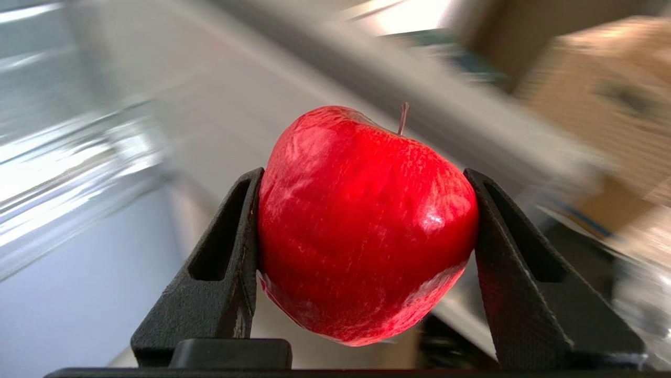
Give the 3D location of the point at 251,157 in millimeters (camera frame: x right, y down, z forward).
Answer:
(-110, -42, 435)

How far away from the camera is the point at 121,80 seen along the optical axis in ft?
1.646

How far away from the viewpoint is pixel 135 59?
0.442m

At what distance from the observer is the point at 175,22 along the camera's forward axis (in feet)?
1.159

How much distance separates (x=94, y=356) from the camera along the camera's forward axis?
904mm

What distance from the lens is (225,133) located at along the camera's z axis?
0.435 meters

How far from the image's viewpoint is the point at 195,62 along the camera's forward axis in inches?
14.85

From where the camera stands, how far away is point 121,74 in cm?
49.1

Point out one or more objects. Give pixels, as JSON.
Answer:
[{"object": "apple", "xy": [367, 226]}]

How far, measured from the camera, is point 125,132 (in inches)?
24.17
